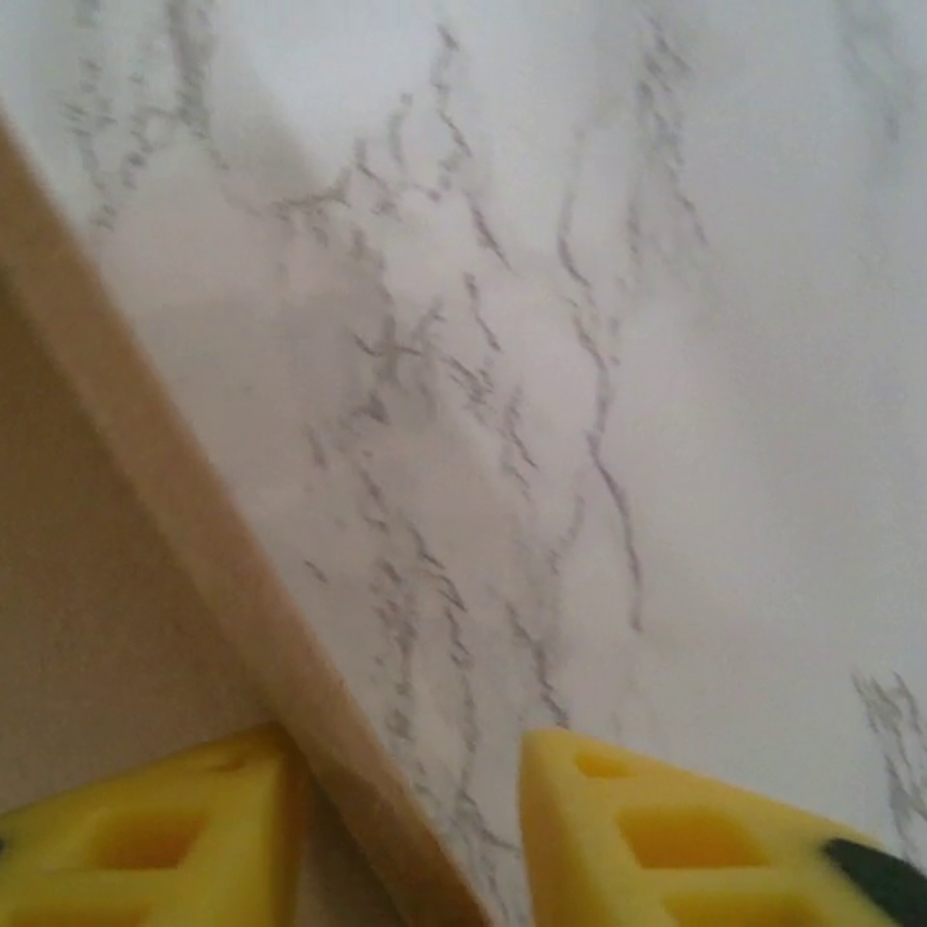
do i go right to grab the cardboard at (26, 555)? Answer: No
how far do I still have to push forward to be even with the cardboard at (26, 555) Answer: About 1.2 inches
